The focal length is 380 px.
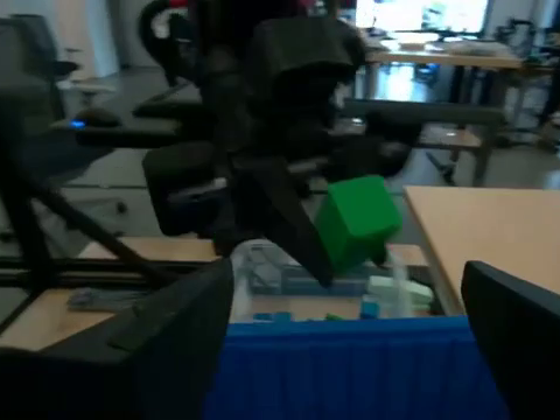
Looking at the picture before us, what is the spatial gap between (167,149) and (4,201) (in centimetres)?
59.6

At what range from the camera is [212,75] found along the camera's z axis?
270 millimetres

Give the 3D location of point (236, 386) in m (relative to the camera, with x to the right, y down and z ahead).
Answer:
(-0.042, 0.173, 0.374)

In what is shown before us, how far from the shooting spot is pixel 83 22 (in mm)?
4454

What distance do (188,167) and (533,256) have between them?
2.855 feet

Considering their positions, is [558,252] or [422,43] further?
[422,43]

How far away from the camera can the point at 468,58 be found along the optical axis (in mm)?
2088

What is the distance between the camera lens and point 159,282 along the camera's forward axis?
2.356 feet

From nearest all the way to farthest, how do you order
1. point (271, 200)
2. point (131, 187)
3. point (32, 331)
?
point (271, 200) < point (32, 331) < point (131, 187)

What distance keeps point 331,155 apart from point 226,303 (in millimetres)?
157

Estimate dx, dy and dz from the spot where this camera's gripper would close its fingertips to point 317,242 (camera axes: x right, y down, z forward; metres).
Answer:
(0.000, -0.002, 0.093)

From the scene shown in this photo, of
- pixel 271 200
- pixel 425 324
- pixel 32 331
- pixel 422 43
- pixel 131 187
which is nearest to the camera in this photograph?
pixel 271 200

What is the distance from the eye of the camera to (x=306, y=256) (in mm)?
204

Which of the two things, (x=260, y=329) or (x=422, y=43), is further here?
(x=422, y=43)

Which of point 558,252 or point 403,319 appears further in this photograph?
point 558,252

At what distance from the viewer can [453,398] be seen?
0.364 metres

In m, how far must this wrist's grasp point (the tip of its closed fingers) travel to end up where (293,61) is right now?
0.133

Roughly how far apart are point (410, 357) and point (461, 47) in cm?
248.2

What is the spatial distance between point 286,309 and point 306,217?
1.623ft

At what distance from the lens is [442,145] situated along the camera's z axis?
93.77 inches

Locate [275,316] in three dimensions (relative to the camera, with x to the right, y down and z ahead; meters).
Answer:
(-0.006, 0.178, 0.632)

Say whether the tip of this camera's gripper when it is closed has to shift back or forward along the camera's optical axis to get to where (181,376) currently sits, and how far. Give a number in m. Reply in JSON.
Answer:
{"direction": "back", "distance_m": 0.030}

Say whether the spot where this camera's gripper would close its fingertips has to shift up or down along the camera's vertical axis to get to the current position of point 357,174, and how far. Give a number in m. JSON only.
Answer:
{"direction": "up", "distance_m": 0.041}

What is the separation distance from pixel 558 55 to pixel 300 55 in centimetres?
440.0

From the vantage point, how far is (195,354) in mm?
84

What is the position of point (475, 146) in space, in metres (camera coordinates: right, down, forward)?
(1.267, -0.413, 2.346)

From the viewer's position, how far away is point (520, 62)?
6.519 feet
